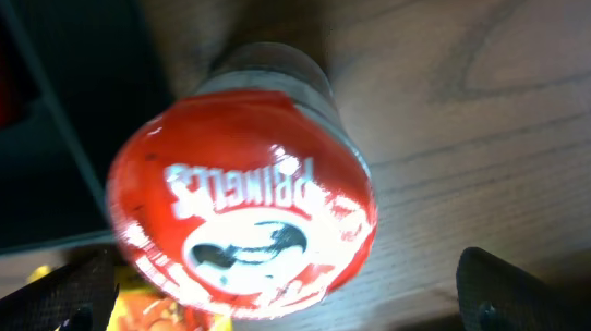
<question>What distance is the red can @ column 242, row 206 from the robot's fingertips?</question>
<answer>26 mm</answer>
